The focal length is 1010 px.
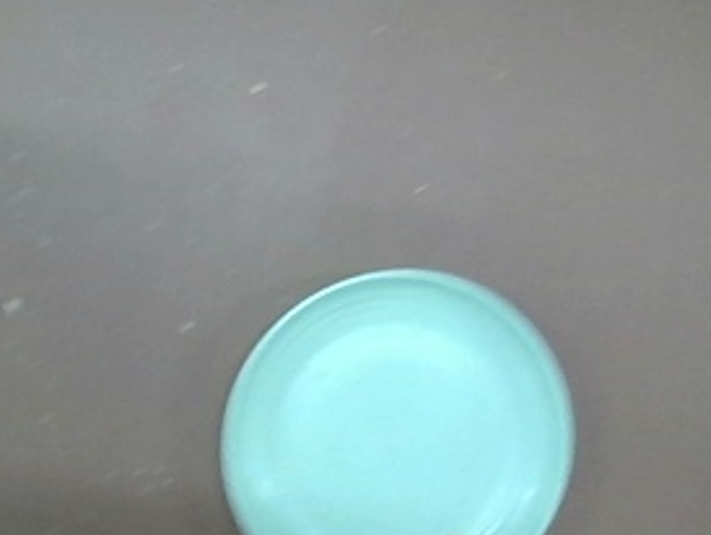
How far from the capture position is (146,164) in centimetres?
57.2

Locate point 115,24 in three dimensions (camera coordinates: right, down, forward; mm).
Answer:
(-135, -135, 572)

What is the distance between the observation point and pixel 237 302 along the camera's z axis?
578 mm

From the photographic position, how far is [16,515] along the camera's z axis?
558 mm

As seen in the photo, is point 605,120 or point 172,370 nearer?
point 172,370

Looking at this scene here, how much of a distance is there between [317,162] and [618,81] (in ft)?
0.606

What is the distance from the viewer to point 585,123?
0.607 meters

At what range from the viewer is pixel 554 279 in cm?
60.3

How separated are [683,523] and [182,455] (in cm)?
30.7

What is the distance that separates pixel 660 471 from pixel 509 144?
218 mm

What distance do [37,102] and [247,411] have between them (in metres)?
0.209

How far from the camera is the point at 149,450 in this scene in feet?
1.866

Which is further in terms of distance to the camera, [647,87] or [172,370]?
[647,87]

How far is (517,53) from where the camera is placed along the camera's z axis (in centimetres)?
60.2

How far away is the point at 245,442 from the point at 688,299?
0.280 meters

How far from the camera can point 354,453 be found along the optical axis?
57.8 centimetres

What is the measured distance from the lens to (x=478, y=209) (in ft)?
1.960

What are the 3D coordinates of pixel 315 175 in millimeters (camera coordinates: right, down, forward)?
(-24, -52, 585)

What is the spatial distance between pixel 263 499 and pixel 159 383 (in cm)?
9.0

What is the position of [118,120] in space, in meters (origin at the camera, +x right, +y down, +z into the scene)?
(-0.134, -0.081, 0.571)
